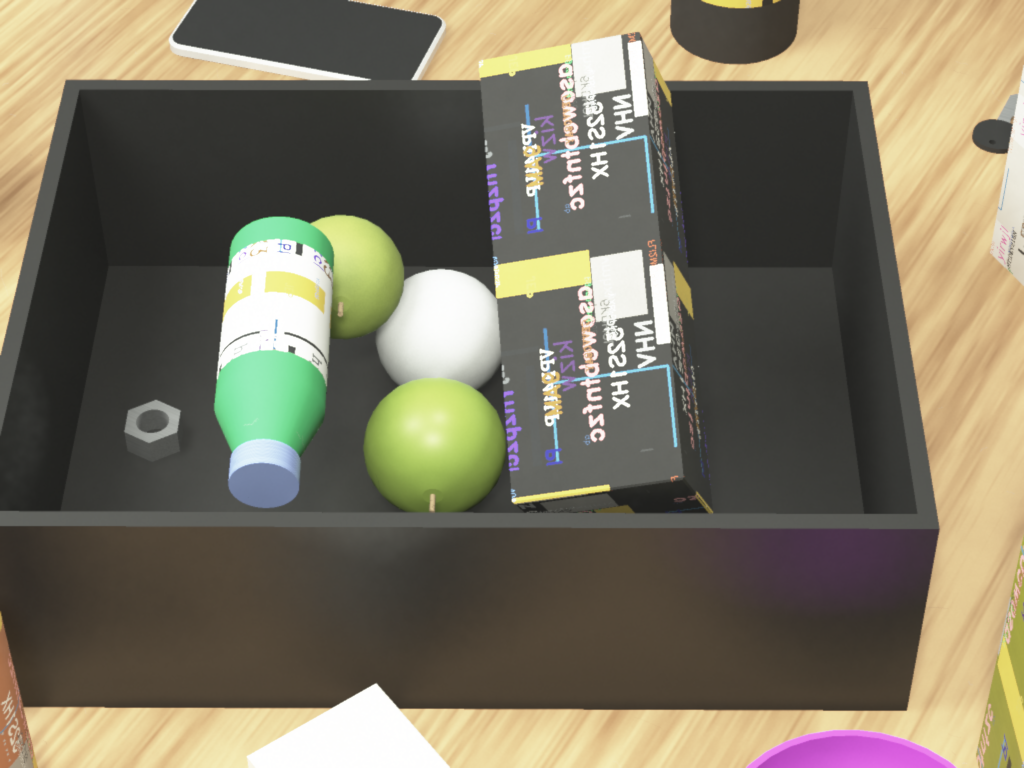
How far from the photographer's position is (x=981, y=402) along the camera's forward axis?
1186mm

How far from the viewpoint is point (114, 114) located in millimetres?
1188

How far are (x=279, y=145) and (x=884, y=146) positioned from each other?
0.35 m

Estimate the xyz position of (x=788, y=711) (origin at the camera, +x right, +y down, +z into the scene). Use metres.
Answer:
(0.122, 0.145, 1.049)

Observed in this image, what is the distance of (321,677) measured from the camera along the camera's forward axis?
103.6cm

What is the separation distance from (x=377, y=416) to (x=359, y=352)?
115 mm

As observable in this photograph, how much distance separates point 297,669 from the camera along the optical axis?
1.03 meters

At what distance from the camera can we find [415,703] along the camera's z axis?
104.8 centimetres

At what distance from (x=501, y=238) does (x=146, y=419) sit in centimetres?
23.9

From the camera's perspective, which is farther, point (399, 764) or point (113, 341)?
point (113, 341)

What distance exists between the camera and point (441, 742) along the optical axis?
103.7cm

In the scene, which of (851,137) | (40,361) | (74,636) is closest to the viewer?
(74,636)

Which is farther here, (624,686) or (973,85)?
(973,85)

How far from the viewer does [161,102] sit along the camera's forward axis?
1182 mm

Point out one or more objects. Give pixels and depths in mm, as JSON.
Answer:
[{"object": "bottle", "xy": [274, 355], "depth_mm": 1024}, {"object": "nut", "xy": [150, 421], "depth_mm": 1168}]

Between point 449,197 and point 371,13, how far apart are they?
0.760 ft

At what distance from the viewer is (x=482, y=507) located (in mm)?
1133

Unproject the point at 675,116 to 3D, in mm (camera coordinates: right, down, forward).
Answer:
(82, -134, 1185)
